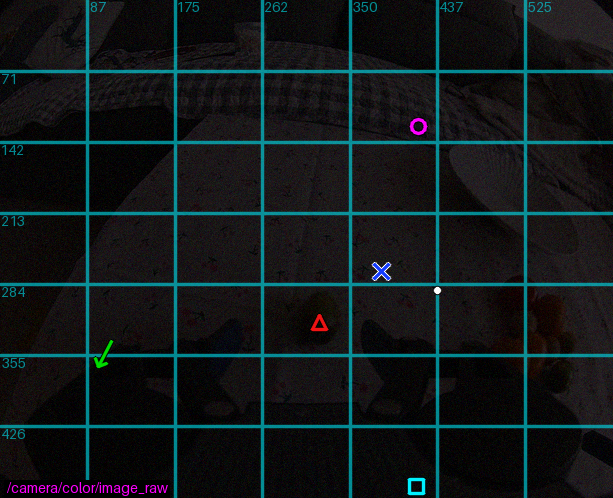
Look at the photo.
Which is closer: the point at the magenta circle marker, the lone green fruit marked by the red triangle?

the lone green fruit marked by the red triangle

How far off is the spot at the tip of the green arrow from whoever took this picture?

approx. 68 millimetres

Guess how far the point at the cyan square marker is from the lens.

approx. 36 millimetres

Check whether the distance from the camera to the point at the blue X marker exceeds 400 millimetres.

nope

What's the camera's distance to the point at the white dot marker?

approx. 219 millimetres

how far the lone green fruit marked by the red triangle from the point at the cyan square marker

approx. 135 millimetres

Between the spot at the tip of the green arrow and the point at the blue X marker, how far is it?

approx. 206 millimetres

